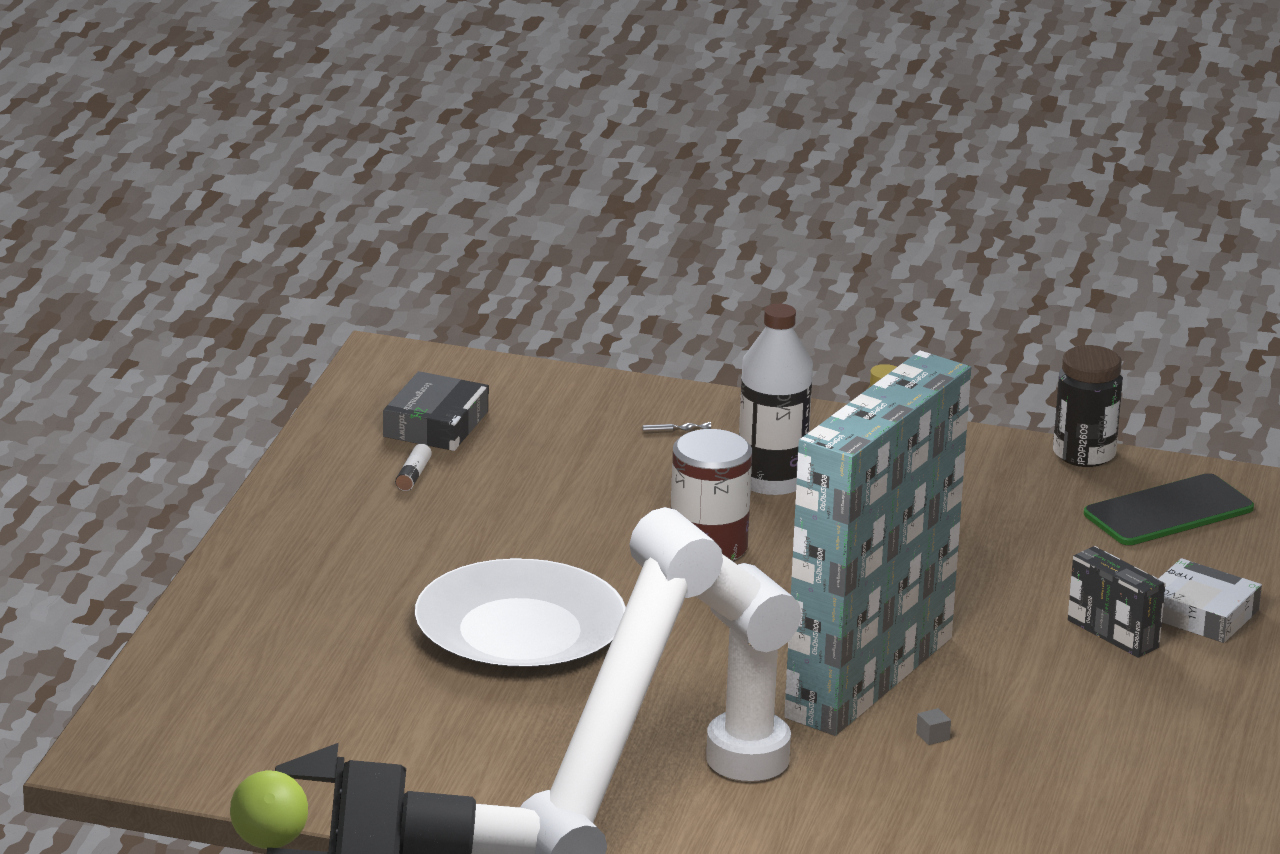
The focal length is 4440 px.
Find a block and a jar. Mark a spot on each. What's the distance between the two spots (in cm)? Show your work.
Block: pixel (933, 726), depth: about 387.7 cm
Jar: pixel (1088, 406), depth: about 430.8 cm
Gap in the image plane: about 33.4 cm
Depth gap = 430.8 - 387.7 = 43.1 cm
Straight-line distance = sqrt(gap in the image plane^2 + depth gap^2) = sqrt(33.4^2 + 43.1^2) = 54.5 cm
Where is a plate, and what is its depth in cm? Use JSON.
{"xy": [520, 612], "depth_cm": 405.9}
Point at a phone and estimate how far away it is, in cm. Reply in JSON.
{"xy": [1168, 509], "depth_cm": 425.8}
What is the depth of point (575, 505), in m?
4.25
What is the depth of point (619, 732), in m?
3.62
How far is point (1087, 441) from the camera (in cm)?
432.6
